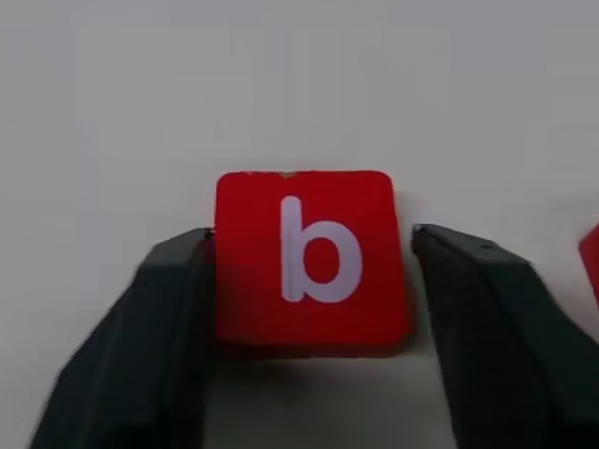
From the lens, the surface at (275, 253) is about 3.7 inches away.
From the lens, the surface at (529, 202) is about 4.4 inches away.
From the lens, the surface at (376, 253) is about 3.7 inches away.
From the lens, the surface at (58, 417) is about 2.5 inches away.
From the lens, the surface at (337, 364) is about 3.8 inches away.
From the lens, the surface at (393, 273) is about 3.6 inches away.
